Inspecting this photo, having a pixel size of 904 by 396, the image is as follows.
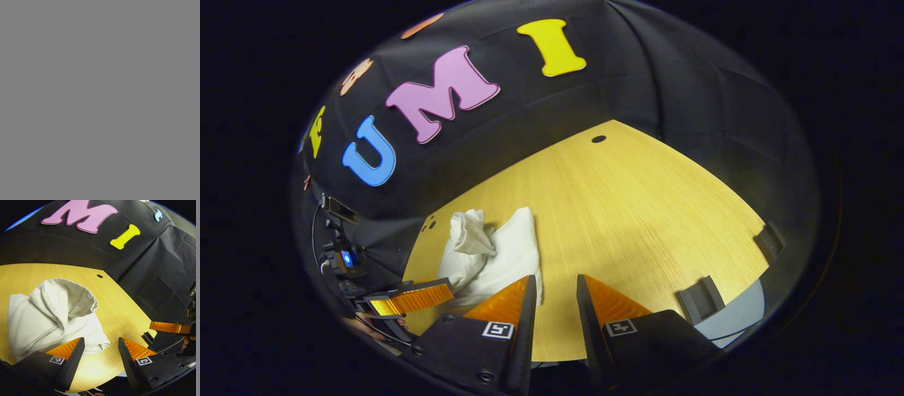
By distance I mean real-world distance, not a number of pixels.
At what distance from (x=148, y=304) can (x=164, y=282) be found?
0.297m

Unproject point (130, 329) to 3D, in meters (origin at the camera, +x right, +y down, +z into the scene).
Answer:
(0.160, 0.181, 0.385)

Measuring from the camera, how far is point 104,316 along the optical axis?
376mm

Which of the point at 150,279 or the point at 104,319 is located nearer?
the point at 104,319

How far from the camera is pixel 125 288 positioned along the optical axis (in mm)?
767

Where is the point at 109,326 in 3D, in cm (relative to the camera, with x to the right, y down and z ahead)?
(4.7, 13.3, 33.5)

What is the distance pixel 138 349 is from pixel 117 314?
0.354m

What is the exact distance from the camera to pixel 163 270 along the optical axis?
577 millimetres

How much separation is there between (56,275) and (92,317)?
32.6 centimetres

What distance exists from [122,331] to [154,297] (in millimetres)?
575

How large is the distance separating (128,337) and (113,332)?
83 millimetres

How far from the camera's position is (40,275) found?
0.362 meters

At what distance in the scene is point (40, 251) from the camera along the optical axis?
34.8 centimetres

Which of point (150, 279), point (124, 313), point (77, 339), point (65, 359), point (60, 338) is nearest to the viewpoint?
point (65, 359)

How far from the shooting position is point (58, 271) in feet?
1.569

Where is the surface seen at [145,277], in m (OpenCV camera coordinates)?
(0.409, -0.204, 0.661)

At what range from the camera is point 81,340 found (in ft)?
0.416

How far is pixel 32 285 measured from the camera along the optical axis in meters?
0.293

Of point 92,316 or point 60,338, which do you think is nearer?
point 60,338

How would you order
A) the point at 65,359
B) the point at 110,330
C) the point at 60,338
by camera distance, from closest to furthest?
1. the point at 65,359
2. the point at 60,338
3. the point at 110,330

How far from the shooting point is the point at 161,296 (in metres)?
0.662

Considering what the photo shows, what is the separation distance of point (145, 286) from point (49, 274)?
29.50 inches

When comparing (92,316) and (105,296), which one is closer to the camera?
(92,316)
